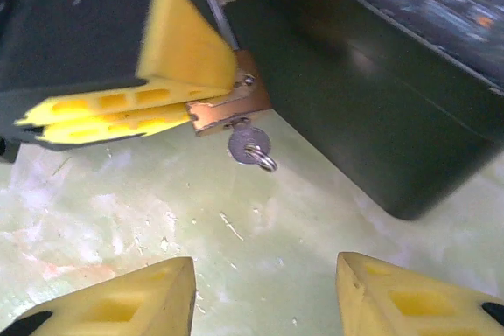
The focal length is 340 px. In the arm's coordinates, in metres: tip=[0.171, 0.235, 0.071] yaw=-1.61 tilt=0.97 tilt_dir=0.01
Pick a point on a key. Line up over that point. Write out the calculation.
Key: pixel (248, 142)
Where the gripper would land: (277, 294)
Error right in the picture ≈ -0.005 m
Error up in the picture ≈ 0.043 m
Picture right, in the arm's axes = (cos(yaw), sin(yaw)) = (cos(-1.61), sin(-1.61)) = (-0.039, -0.999)
Picture up, in the arm's axes = (-sin(yaw), cos(yaw)) = (0.999, -0.039)
Move = error right × picture right + error up × picture up = -0.005 × (-0.039, -0.999) + 0.043 × (0.999, -0.039) = (0.043, 0.003) m
Target = tip + move = (0.171, 0.235) + (0.043, 0.003) = (0.214, 0.238) m
Distance to move = √(0.043² + 0.003²) = 0.043 m
Already lined up (within 0.02 m)? 0.043 ≥ 0.02, so no
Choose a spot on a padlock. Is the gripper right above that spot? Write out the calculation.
Padlock: pixel (249, 89)
Where the gripper would land: (277, 294)
Error right in the picture ≈ -0.003 m
Error up in the picture ≈ 0.062 m
Picture right, in the arm's axes = (cos(yaw), sin(yaw)) = (cos(-1.61), sin(-1.61)) = (-0.039, -0.999)
Picture up, in the arm's axes = (-sin(yaw), cos(yaw)) = (0.999, -0.039)
Move = error right × picture right + error up × picture up = -0.003 × (-0.039, -0.999) + 0.062 × (0.999, -0.039) = (0.062, 0.001) m
Target = tip + move = (0.171, 0.235) + (0.062, 0.001) = (0.233, 0.236) m
Distance to move = √(0.062² + 0.001²) = 0.062 m
Lined up (within 0.02 m)? 0.062 ≥ 0.02, so no
